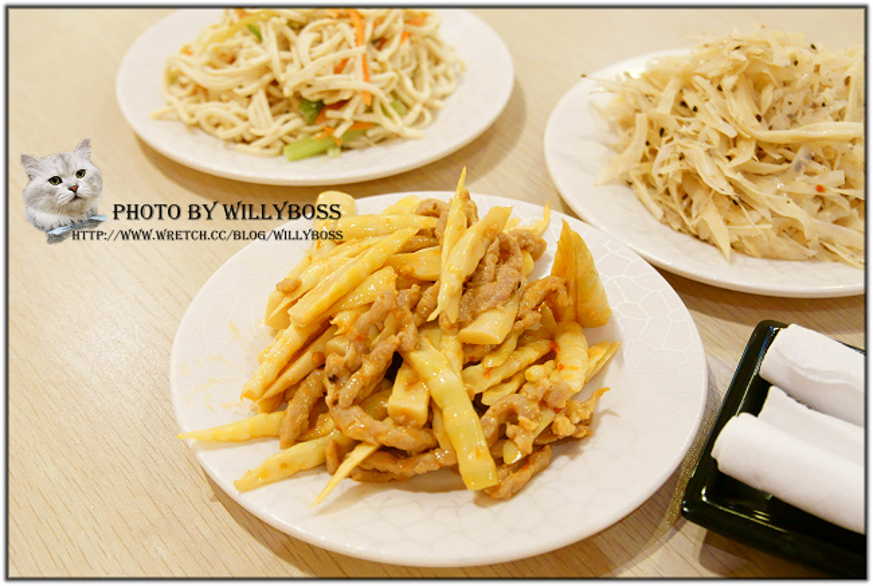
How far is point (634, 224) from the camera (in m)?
0.640
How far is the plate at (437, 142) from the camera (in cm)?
71.6
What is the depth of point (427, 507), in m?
0.524
